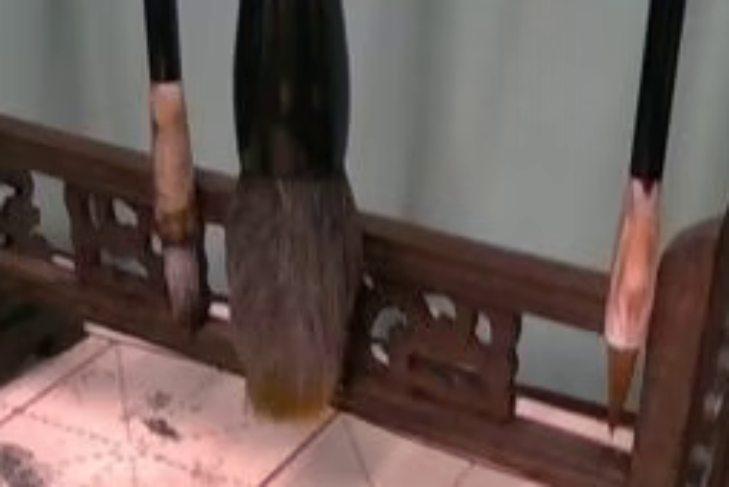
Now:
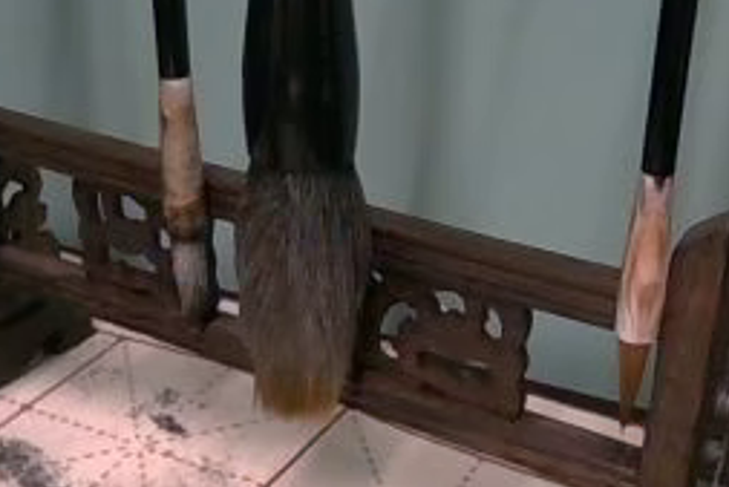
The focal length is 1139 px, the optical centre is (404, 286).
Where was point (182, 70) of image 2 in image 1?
[173, 75]
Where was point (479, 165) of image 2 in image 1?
[471, 170]
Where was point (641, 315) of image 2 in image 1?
[629, 320]
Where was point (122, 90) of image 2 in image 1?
[114, 94]
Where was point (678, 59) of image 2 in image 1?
[665, 65]
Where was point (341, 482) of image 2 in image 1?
[333, 485]
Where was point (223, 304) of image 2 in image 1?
[214, 307]
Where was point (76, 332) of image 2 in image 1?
[68, 336]
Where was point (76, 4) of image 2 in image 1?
[69, 8]
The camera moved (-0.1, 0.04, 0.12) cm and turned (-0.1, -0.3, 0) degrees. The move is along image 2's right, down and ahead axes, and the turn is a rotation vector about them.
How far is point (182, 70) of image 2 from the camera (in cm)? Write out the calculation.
Same point in image 1: (173, 75)
Lens distortion: small
Without the rotation = (173, 75) rotated by (0.1, 0.3, 0) degrees = (179, 73)
Parallax in x = 179 - 182 = -3 px, too small to triangulate
Depth by eye ≈ 27.7 cm
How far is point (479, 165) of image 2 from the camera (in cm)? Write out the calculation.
Same point in image 1: (471, 170)
Lens distortion: small
Without the rotation = (471, 170) rotated by (0.1, 0.3, 0) degrees = (477, 168)
Parallax in y = 168 - 165 = 3 px, too small to triangulate
Depth by eye ≈ 39.0 cm
